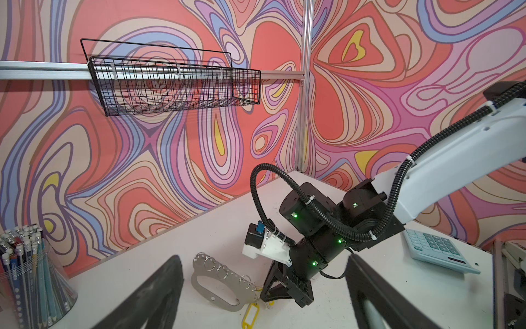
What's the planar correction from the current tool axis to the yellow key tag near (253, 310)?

Left: 2.3 cm and down: 35.3 cm.

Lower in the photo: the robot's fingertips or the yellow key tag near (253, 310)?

The yellow key tag near (253, 310).

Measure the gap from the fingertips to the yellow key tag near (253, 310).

About 38.7 cm.

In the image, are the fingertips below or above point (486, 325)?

Above.

